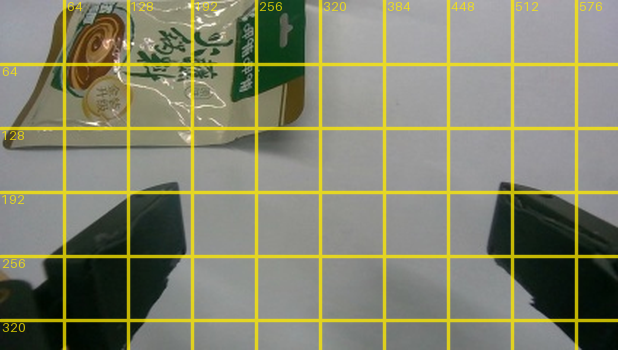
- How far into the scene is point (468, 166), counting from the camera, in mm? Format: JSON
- {"result_mm": 161}
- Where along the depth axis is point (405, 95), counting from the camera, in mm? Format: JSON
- {"result_mm": 184}
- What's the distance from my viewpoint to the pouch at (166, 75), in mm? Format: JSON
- {"result_mm": 189}
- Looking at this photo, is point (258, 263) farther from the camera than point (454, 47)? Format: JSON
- {"result": false}
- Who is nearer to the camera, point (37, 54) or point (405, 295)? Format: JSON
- {"result": "point (405, 295)"}
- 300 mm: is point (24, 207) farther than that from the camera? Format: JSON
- {"result": false}
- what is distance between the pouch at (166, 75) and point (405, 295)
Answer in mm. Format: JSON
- {"result_mm": 177}
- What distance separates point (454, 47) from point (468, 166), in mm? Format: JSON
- {"result_mm": 87}
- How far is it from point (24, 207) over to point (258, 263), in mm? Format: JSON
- {"result_mm": 131}
